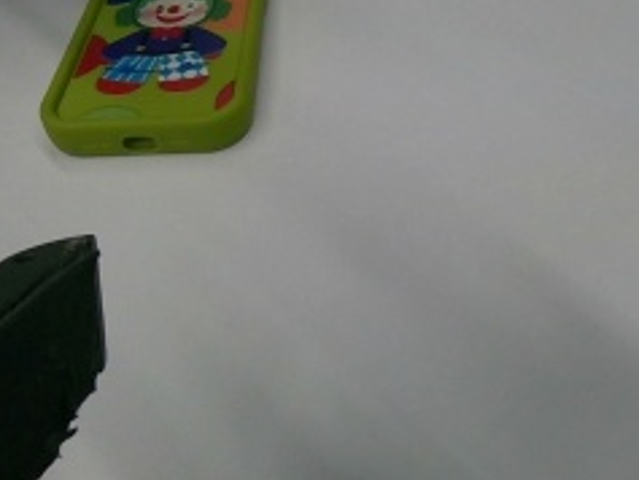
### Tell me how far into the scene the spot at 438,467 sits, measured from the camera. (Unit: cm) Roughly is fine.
Approximately 14 cm.

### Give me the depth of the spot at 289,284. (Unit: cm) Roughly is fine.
About 17 cm from the camera.

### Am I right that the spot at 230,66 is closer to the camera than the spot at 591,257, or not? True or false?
false

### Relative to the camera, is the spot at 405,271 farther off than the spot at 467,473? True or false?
true

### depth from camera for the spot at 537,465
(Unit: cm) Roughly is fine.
It's 14 cm away.

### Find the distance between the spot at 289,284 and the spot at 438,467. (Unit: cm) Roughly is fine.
6 cm

